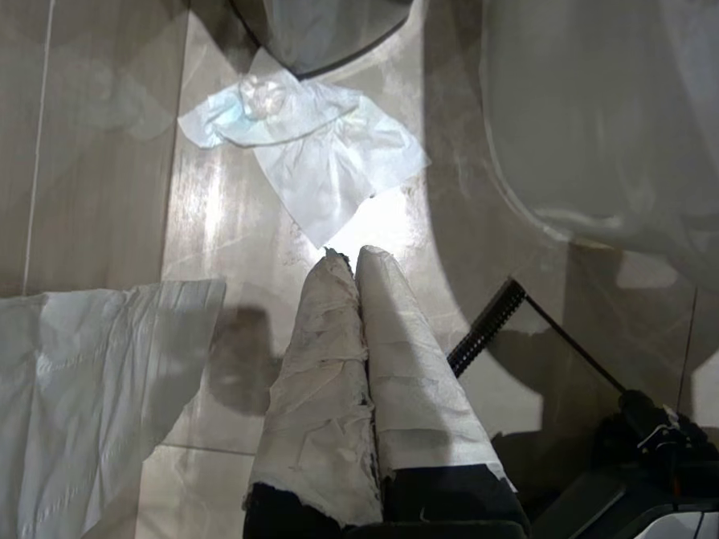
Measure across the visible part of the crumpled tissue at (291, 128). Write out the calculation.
True span ≈ 19.9 cm
Edge pixels: (237, 82), (372, 196)
Span in the image = √((372 - 237)² + (196 - 82)²) = 177 px
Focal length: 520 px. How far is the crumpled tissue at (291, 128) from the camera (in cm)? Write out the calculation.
Distance = focal length · true span / span in the image = 520 · 19.9 / 177 = 58.5 cm
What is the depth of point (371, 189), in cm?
59.8
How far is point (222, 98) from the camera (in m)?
0.589
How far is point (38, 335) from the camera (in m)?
0.154
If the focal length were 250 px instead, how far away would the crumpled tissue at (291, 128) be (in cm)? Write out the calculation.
Distance = focal length · true span / span in the image = 250 · 19.9 / 177 = 28.1 cm
